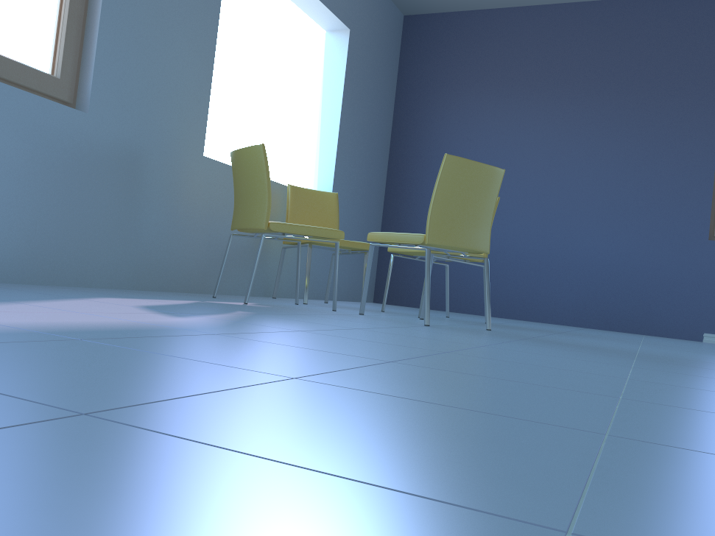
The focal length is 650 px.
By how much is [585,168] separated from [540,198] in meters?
0.39

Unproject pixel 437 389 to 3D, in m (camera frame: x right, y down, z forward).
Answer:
(0.11, 0.17, 0.91)

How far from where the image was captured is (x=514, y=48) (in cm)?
523

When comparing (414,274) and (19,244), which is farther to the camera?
(414,274)

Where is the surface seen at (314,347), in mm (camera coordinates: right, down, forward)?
(-85, 158, 1304)

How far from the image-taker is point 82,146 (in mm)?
2663

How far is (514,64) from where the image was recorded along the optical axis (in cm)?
522

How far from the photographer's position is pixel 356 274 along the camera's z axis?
521 cm

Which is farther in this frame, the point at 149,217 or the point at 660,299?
the point at 660,299

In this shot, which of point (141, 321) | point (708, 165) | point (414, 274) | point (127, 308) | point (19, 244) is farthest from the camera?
point (414, 274)

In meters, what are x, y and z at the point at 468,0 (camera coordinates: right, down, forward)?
(0.89, -2.14, 5.22)

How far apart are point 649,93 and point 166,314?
4285 millimetres

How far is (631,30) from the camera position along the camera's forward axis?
4875mm

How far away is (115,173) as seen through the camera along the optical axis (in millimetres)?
2834

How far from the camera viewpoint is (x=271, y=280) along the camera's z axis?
407 centimetres

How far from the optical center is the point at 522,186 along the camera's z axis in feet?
16.8

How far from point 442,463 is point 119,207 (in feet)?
8.69

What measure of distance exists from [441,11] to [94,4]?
11.4ft

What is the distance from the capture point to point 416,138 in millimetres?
5518

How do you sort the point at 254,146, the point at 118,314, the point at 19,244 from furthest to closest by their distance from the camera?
the point at 254,146, the point at 19,244, the point at 118,314

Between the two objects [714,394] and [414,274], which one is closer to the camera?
[714,394]

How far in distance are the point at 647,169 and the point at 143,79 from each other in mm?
3586

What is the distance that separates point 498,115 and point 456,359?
13.9ft
